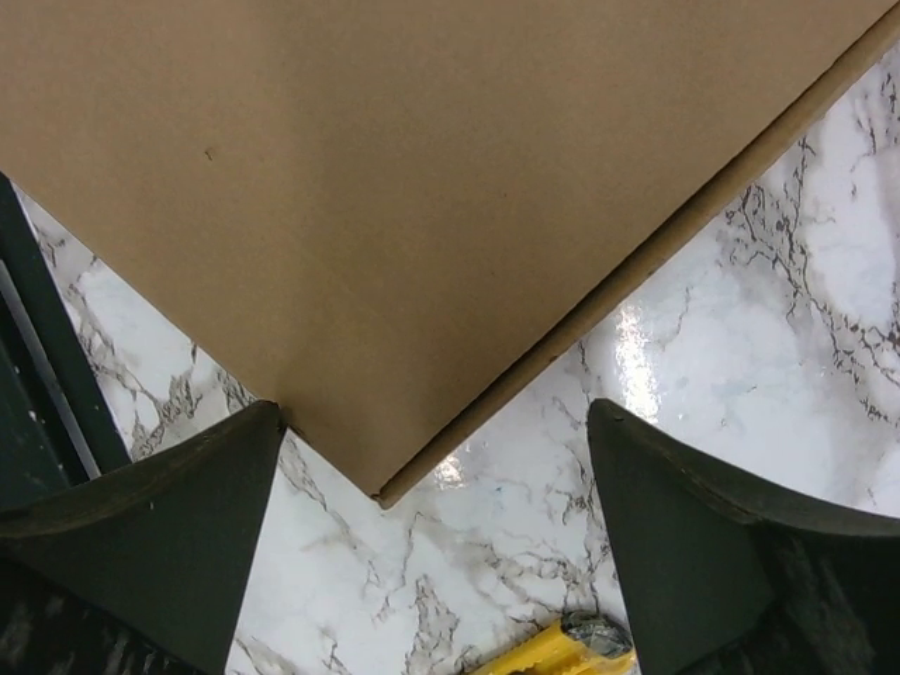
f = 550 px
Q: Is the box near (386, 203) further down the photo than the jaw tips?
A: no
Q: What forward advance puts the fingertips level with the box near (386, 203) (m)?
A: about 0.029 meters
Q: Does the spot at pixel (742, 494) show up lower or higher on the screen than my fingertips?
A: lower
